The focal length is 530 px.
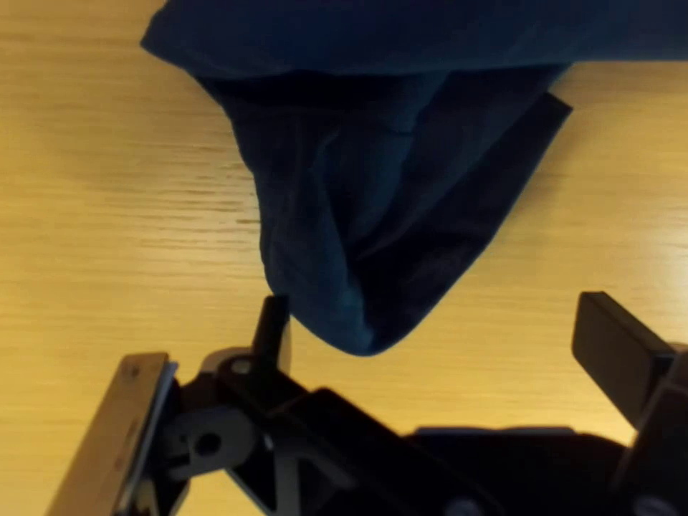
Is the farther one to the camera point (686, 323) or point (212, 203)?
point (686, 323)

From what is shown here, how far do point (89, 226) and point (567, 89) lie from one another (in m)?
0.170

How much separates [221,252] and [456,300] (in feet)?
0.310

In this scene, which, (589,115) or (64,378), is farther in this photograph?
(64,378)

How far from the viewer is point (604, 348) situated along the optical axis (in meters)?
0.145

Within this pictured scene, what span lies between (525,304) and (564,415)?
2.88 inches

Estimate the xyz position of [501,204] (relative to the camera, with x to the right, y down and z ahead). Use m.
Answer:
(0.053, -0.018, 0.176)

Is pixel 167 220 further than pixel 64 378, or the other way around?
pixel 64 378

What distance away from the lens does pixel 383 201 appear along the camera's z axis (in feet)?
0.567

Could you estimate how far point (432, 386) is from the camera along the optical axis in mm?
238

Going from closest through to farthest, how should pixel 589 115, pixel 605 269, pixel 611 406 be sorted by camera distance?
1. pixel 589 115
2. pixel 605 269
3. pixel 611 406

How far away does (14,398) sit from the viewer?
0.239 m

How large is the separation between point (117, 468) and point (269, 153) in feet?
0.345

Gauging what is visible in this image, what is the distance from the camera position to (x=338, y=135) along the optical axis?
16.1 cm

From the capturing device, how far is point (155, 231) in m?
0.192

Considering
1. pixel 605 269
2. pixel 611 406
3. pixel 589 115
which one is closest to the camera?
pixel 589 115

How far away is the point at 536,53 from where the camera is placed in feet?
0.491

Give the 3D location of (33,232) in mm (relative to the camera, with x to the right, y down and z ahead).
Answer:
(-114, -9, 192)

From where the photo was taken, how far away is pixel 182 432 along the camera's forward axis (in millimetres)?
107

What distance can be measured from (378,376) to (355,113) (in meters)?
0.123

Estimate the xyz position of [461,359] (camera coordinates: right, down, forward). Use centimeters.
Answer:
(5.1, 4.4, 22.9)

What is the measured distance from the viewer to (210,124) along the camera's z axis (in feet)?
0.562

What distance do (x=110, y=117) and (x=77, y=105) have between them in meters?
0.010
